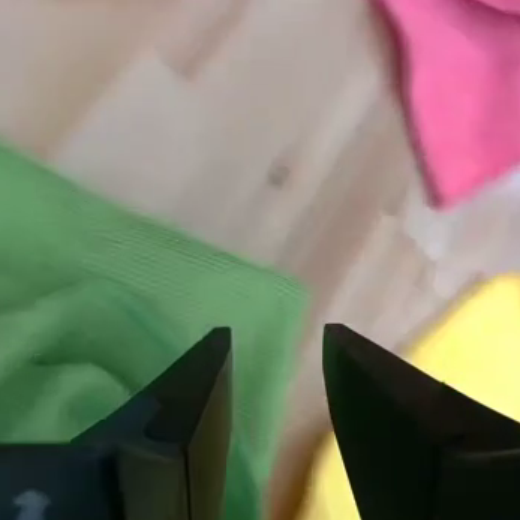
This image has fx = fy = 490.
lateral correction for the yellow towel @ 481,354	Right.
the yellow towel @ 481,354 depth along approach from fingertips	0.140 metres.
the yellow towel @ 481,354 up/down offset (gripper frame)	0.084 metres down.
